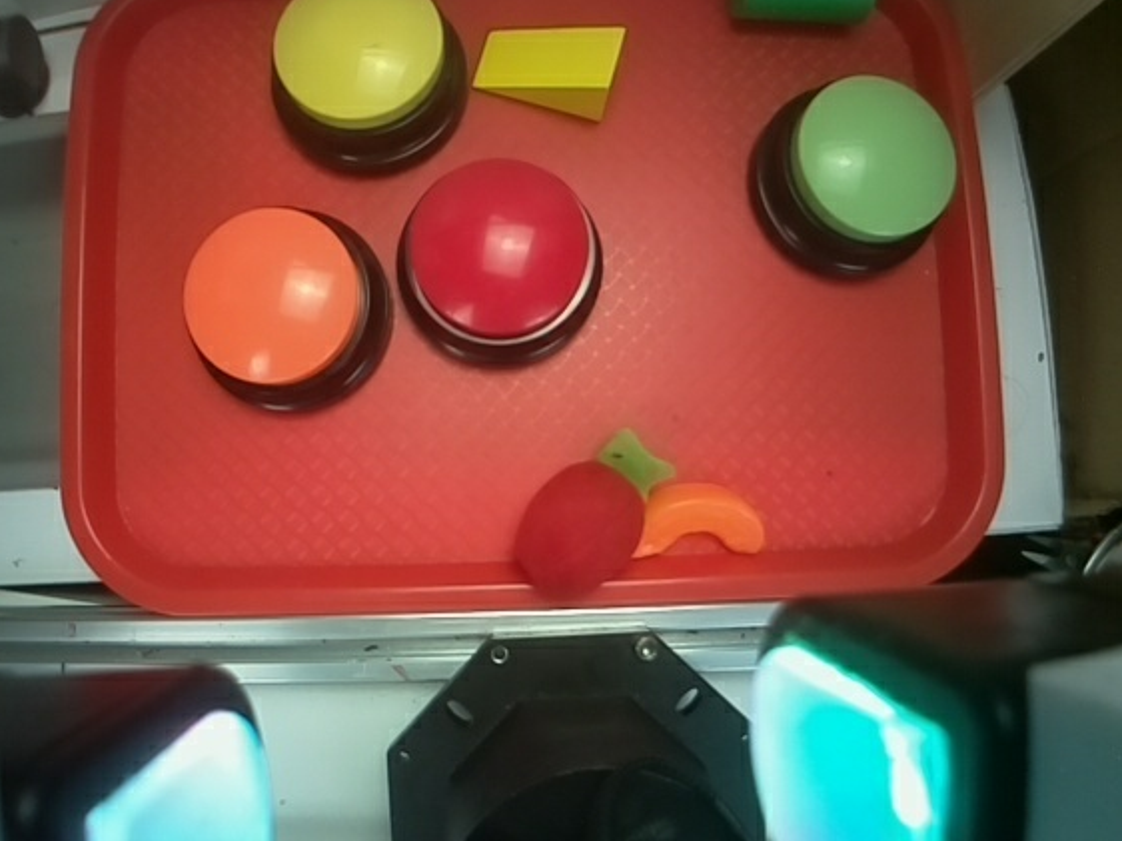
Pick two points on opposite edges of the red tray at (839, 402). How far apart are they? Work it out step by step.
Physical size ≈ 40.9 cm
Edges: (64, 296), (993, 296)
Size in the image = 993 - 64 = 929 px
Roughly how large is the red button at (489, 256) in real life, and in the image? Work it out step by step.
Physical size ≈ 7.6 cm
Edges: (418, 292), (584, 209)
Size in the image = √((584 - 418)² + (292 - 209)²) = 186 px
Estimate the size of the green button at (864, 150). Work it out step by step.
Physical size ≈ 7.0 cm
Edges: (814, 100), (933, 219)
Size in the image = √((933 - 814)² + (219 - 100)²) = 168 px
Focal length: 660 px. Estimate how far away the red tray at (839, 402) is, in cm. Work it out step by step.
Depth = focal length · physical size / size in the image = 660 · 40.9 / 929 = 29.1 cm
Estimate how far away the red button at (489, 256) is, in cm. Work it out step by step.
Depth = focal length · physical size / size in the image = 660 · 7.6 / 186 = 27.0 cm
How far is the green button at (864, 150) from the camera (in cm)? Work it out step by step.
Depth = focal length · physical size / size in the image = 660 · 7.0 / 168 = 27.5 cm
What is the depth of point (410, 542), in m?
0.285
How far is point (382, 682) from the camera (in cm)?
28.7
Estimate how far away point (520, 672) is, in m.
0.271
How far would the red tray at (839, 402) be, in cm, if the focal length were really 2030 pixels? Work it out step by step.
Depth = focal length · physical size / size in the image = 2030 · 40.9 / 929 = 89.4 cm
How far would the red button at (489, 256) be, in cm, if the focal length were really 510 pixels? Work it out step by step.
Depth = focal length · physical size / size in the image = 510 · 7.6 / 186 = 20.8 cm
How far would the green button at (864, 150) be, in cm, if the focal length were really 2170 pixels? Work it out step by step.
Depth = focal length · physical size / size in the image = 2170 · 7.0 / 168 = 90.4 cm
